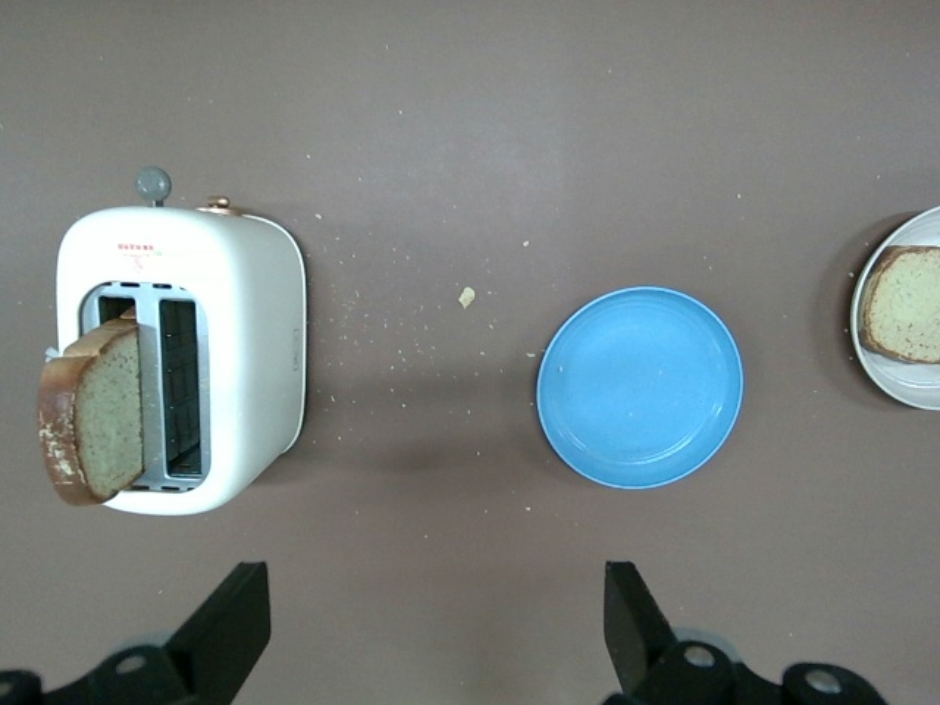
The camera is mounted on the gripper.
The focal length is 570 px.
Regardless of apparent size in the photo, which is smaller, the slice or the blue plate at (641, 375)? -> The slice
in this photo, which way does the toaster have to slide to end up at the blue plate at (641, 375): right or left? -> Right
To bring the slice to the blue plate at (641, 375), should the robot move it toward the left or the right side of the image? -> Right
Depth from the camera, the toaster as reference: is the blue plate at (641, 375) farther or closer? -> Farther
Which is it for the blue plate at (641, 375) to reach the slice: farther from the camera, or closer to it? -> Closer
